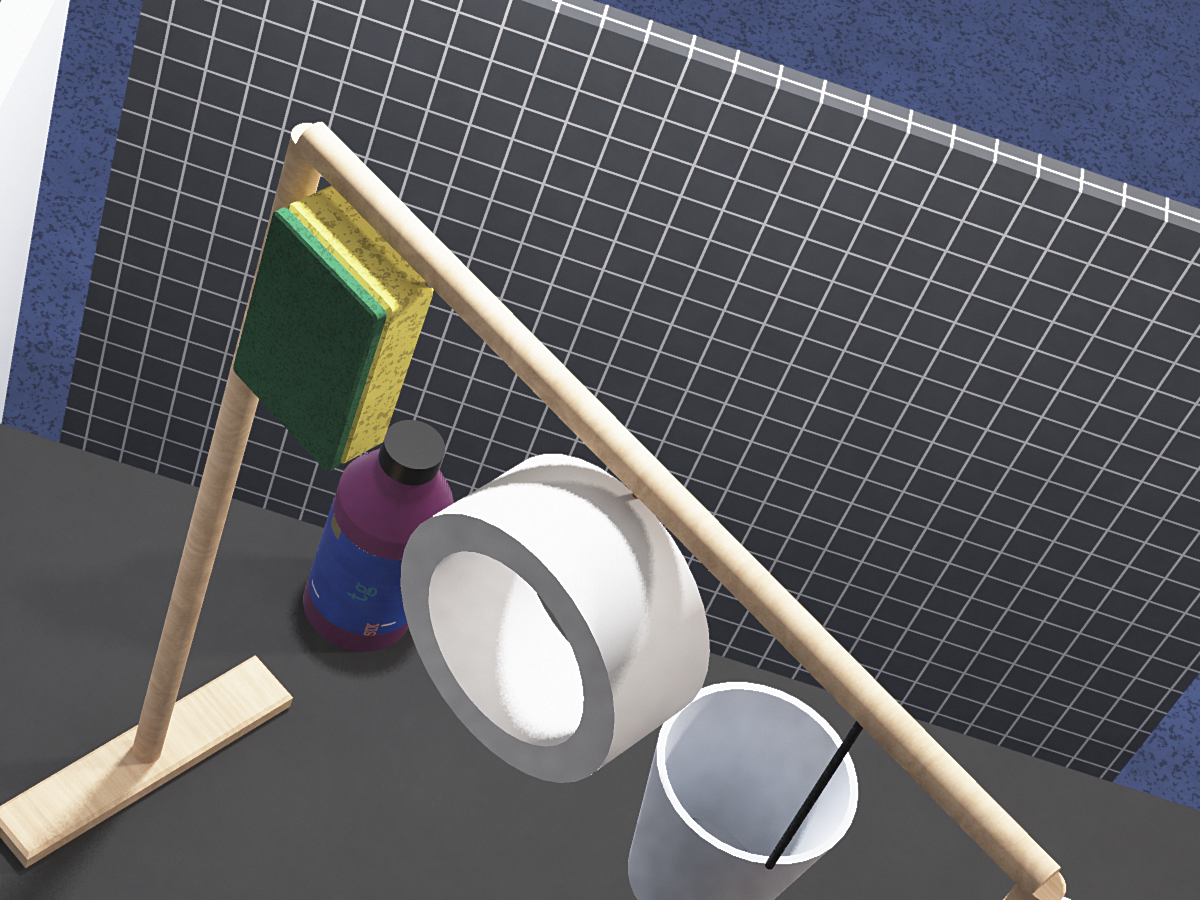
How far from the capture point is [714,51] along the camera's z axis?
4.852 feet

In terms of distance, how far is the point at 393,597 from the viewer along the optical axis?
131.6cm

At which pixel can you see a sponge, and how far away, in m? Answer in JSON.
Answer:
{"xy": [330, 327], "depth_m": 0.944}

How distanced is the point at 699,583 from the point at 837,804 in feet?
2.73

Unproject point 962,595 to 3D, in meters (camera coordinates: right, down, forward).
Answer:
(0.243, 0.097, 1.766)

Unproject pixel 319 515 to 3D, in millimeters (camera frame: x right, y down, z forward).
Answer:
(-194, 45, 1827)

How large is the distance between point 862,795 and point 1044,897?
1.805 ft

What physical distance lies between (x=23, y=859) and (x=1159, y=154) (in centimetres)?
219.7

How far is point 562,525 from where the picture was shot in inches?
34.90

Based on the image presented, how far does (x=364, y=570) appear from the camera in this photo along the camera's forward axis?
1298mm

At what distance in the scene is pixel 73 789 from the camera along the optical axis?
48.92 inches

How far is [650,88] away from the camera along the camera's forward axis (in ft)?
4.89

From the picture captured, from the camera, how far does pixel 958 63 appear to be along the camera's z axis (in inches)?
123.51

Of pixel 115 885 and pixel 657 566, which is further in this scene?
pixel 115 885

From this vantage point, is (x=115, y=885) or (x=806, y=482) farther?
(x=806, y=482)

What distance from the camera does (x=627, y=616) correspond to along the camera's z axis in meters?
0.88

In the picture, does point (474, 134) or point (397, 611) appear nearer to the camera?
point (397, 611)

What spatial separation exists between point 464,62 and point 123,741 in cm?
45.7
